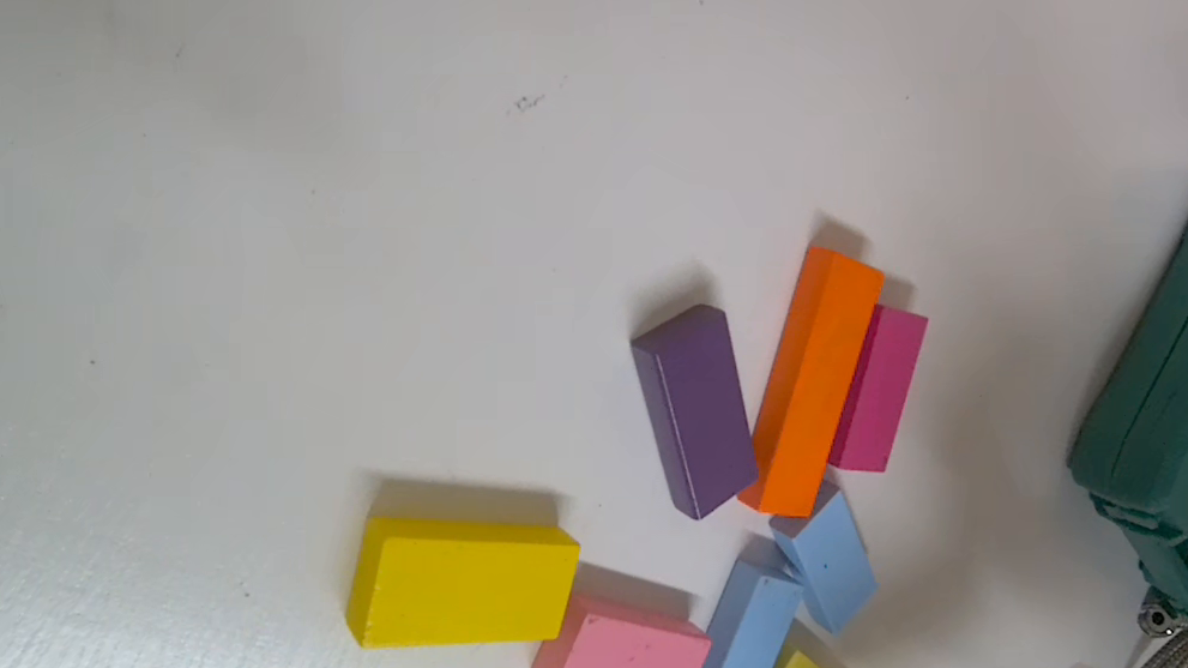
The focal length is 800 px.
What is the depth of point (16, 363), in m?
0.161
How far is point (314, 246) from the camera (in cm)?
18.6
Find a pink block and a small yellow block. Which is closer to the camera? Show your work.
Pink block: pixel (629, 655), depth ≈ 26.7 cm
Small yellow block: pixel (445, 581), depth ≈ 21.7 cm
Comparison: 21.7 < 26.7
Answer: small yellow block
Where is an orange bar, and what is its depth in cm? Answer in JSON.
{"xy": [837, 290], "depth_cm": 27.6}
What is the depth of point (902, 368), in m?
0.309
